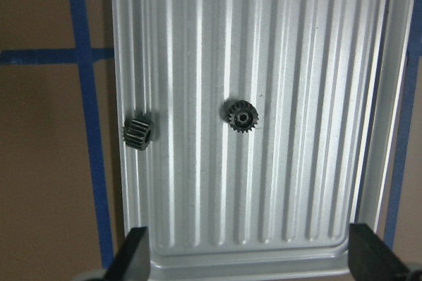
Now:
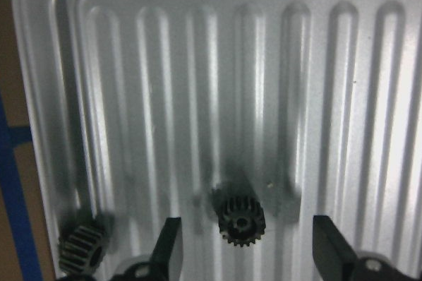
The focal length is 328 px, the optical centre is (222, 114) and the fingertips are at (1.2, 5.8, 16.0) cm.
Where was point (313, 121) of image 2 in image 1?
[290, 52]
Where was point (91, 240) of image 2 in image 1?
[145, 126]
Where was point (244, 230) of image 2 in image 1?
[244, 122]
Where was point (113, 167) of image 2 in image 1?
[160, 79]
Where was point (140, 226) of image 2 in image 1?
[175, 121]
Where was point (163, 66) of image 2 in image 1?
[197, 11]
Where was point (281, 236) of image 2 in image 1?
[267, 132]
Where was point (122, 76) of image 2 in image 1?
[171, 16]
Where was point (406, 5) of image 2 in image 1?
out of view
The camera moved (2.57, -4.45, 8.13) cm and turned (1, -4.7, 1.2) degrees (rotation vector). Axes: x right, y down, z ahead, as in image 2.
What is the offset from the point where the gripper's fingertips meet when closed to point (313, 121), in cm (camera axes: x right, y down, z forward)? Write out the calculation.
Match in image 1: (290, 52)
Lens distortion: small
Without the rotation = (290, 52) rotated by (-1, 4.7, -1.2) degrees = (317, 55)
Parallax in y = 55 − 121 = -66 px
Pixels from centre = 55 − 114 = -59 px
Depth = (focal length × move down − pixels from centre × move ahead) ÷ parallax = (328 × (-4.45) − (-59) × 8.13) ÷ (-66) = (-1459.6 − (-479.67)) ÷ (-66) = -979.93 ÷ (-66) = 14.8 cm
Right of the camera = (x − centre x) × depth ÷ focal length = (313 − 222) × 14.8 ÷ 328 = 4.1 cm
Down from the camera = (y − centre y) × depth ÷ focal length = (121 − 114) × 14.8 ÷ 328 = 0.3 cm
Offset = (right, down, depth) − fingertips = (4.1, 0.3, 14.8) − (1.2, 5.8, 16.0) = (2.9, -5.5, -1.2) cm
Would the fingertips close on that exact spot? no
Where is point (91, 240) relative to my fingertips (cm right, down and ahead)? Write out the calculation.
Match in image 1: (145, 126)
Lens distortion: small
Without the rotation = (145, 126) rotated by (-1, 4.7, -1.2) degrees = (173, 133)
Parallax in y = 133 − 240 = -107 px
Pixels from centre = 133 − 114 = 19 px
Depth = (focal length × move down − pixels from centre × move ahead) ÷ parallax = (328 × (-4.45) − 19 × 8.13) ÷ (-107) = (-1459.6 − 154.47) ÷ (-107) = -1614.07 ÷ (-107) = 15.1 cm
Right of the camera = (x − centre x) × depth ÷ focal length = (91 − 222) × 15.1 ÷ 328 = -6.0 cm
Down from the camera = (y − centre y) × depth ÷ focal length = (240 − 114) × 15.1 ÷ 328 = 5.8 cm
Offset = (right, down, depth) − fingertips = (-6.0, 5.8, 15.1) − (1.2, 5.8, 16.0) = (-7.2, 0.0, -0.9) cm
Would the fingertips close on that exact spot? no
